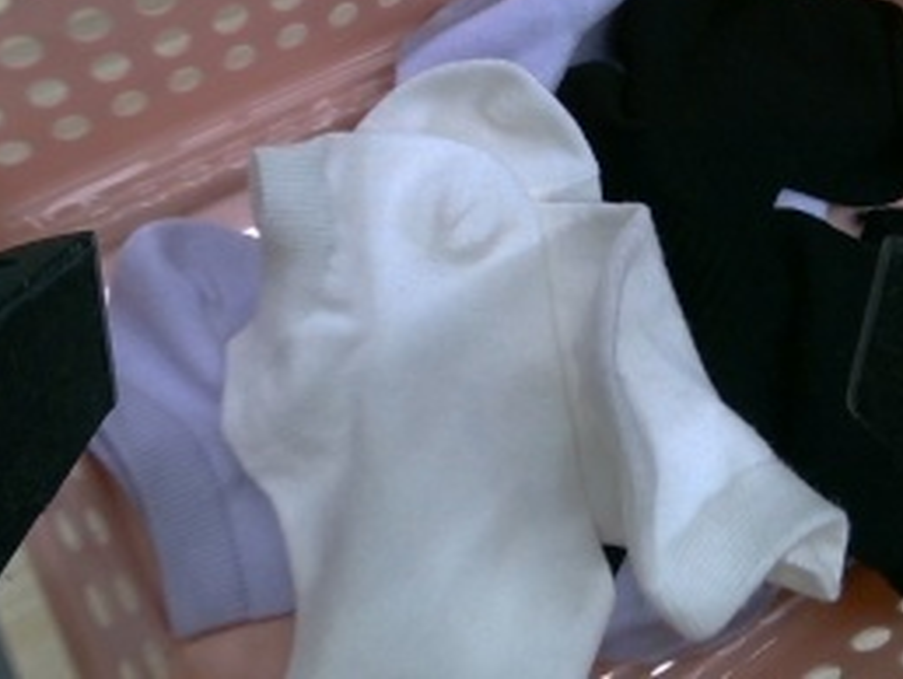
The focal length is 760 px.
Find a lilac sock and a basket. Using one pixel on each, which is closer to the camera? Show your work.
Lilac sock: at (187, 281), depth ≈ 18.5 cm
Basket: at (15, 78), depth ≈ 16.3 cm
Depths: 16.3 < 18.5
Closer: basket
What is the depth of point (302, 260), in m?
0.168
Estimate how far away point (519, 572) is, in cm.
16.0
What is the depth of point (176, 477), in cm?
17.4
